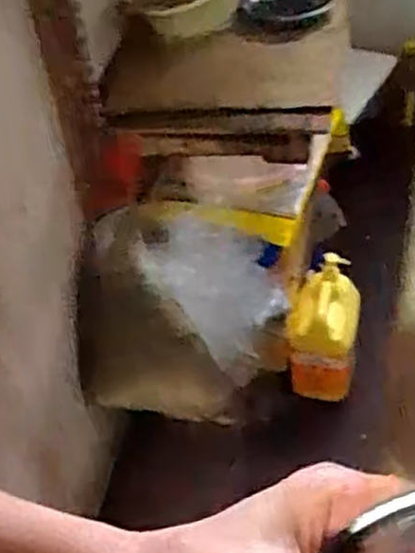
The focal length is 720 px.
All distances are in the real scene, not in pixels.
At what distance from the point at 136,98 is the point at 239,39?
0.221m

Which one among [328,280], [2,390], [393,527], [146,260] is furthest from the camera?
[328,280]

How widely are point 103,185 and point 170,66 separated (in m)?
0.289

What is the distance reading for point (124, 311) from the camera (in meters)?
1.251

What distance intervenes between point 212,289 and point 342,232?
0.794m

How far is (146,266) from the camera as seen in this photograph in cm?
120.5

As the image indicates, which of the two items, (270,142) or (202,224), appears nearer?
(270,142)

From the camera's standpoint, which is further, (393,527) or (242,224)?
(242,224)

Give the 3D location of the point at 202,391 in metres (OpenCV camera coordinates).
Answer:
(-0.008, 0.209, 1.324)

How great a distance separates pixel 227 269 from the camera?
1.194m

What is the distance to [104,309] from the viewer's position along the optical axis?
49.38 inches

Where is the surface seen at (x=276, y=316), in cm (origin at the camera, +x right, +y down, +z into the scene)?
(12.8, 7.3, 132.3)

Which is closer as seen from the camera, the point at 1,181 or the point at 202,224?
the point at 1,181

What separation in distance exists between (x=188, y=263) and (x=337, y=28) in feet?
1.754

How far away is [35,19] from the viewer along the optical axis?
1.047m

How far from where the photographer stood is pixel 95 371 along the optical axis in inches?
52.06

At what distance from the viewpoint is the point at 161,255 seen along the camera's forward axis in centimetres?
120.7

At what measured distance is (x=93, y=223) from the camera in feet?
3.926

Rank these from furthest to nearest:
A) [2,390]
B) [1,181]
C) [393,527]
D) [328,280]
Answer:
[328,280]
[2,390]
[1,181]
[393,527]

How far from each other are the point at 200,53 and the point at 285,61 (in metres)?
0.161

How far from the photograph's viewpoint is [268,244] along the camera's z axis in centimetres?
126.9

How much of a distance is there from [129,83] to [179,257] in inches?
13.89

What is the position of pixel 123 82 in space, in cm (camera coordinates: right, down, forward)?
(-15.2, -35.1, 130.2)
